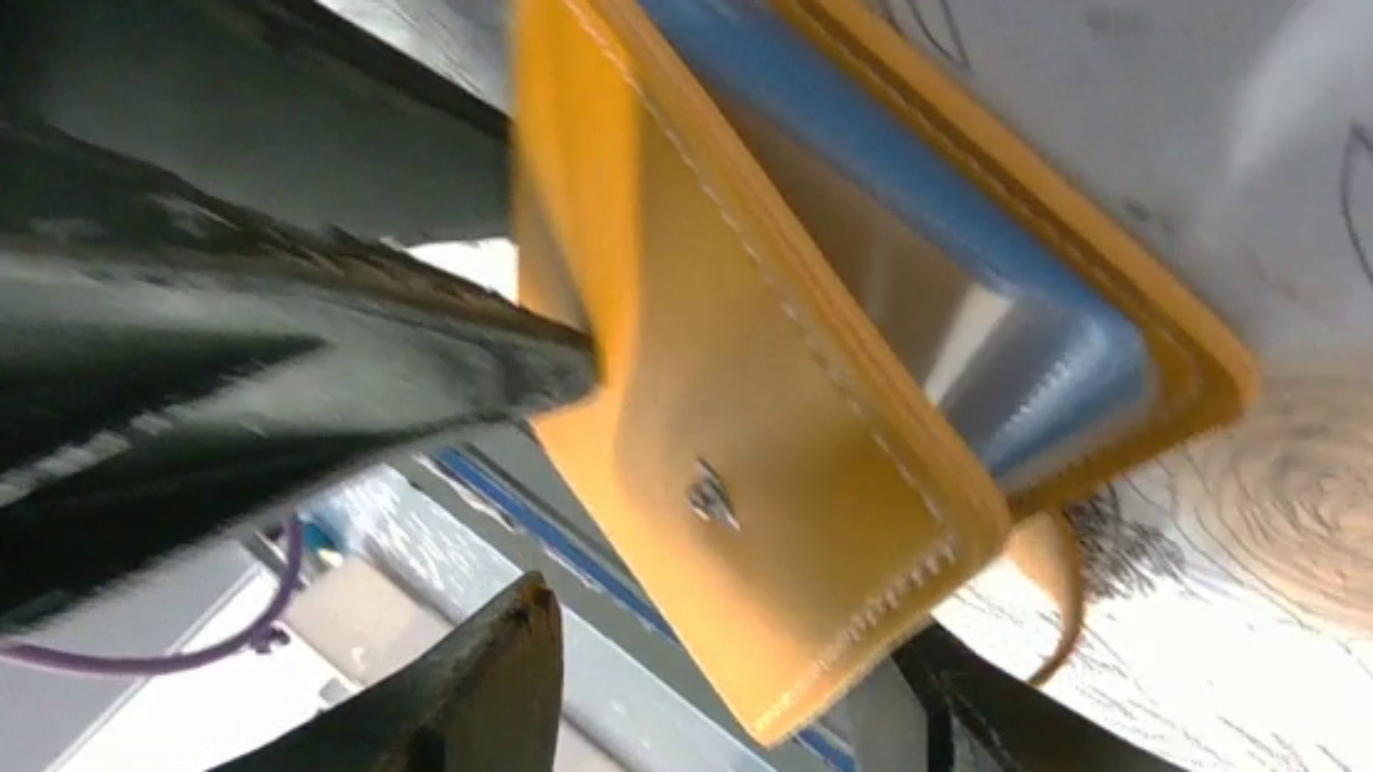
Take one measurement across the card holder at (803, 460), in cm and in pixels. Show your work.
True span ≈ 9.9 cm
Edge pixels: (518, 115), (1078, 605)
Span in the image = √((1078 − 518)² + (605 − 115)²) = 744 px
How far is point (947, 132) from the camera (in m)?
0.096
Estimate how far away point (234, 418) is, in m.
0.121
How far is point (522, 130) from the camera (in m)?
0.124
